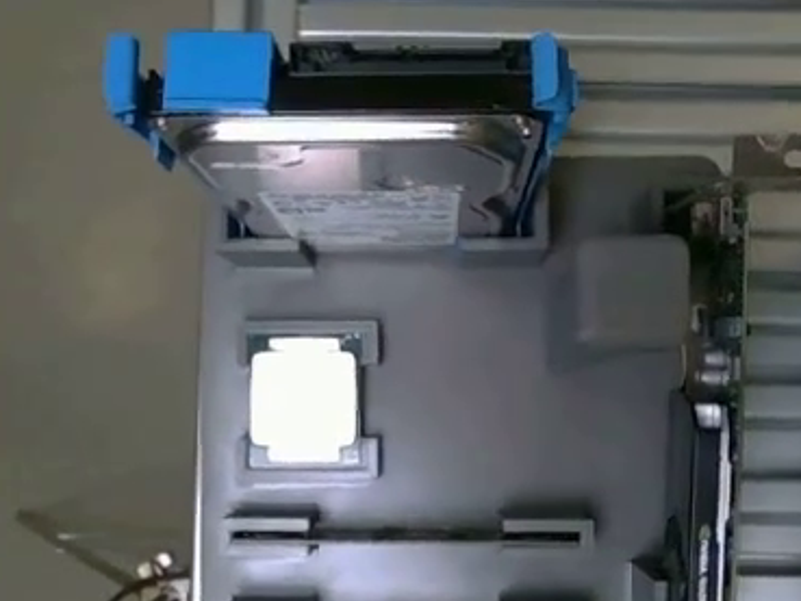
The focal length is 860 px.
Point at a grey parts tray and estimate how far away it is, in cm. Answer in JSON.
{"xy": [493, 408], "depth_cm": 35.4}
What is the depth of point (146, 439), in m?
1.24
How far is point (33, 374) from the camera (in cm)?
124.9
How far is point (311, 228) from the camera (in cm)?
30.8
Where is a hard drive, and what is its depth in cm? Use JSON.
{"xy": [333, 146], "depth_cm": 21.9}
